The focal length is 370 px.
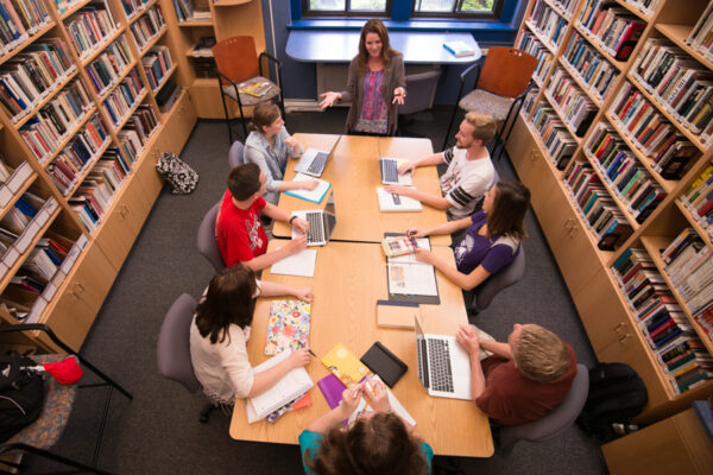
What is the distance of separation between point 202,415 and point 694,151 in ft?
10.6

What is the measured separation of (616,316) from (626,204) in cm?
76

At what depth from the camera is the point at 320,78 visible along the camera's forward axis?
448 cm

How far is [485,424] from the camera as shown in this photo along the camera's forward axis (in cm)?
150

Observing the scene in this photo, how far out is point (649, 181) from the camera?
91.1 inches

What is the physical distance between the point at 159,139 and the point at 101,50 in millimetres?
975

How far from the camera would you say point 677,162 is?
6.95 ft

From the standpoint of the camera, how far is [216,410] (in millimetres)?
2262

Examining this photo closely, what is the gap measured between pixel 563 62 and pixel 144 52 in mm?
3874

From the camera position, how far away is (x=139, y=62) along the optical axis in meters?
3.29

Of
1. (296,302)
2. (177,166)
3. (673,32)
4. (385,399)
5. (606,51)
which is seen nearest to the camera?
(385,399)

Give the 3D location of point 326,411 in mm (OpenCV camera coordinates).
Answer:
(-125, 718, 1509)

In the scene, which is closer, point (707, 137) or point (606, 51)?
point (707, 137)

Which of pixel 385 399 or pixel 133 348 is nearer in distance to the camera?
pixel 385 399

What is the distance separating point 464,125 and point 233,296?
1.77 metres

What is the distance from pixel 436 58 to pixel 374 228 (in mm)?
2547

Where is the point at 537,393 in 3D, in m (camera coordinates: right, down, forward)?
(0.70, 0.60, 1.41)

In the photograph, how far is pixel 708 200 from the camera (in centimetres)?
187

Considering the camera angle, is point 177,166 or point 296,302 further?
point 177,166

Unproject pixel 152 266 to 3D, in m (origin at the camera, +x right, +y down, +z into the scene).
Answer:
(-1.69, 0.24, 3.03)

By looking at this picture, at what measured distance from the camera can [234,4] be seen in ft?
12.3

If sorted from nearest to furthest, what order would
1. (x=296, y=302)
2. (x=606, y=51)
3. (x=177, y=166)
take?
(x=296, y=302), (x=606, y=51), (x=177, y=166)

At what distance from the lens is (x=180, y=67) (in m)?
4.06
